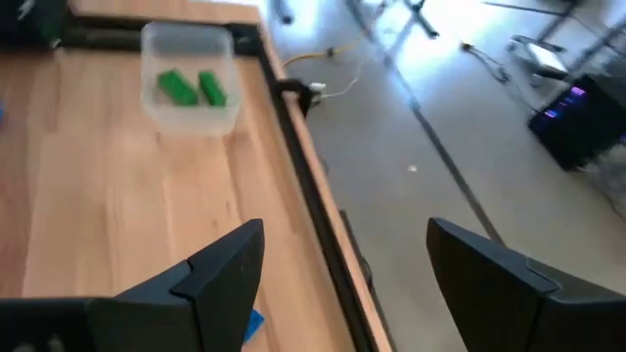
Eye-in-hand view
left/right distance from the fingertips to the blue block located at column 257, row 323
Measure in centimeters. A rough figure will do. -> left: 8cm
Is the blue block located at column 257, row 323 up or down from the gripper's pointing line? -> down
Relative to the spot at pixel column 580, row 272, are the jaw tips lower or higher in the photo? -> higher
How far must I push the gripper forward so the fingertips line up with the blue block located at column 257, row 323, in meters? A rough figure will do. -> about 0.18m
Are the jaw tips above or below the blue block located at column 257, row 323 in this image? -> above
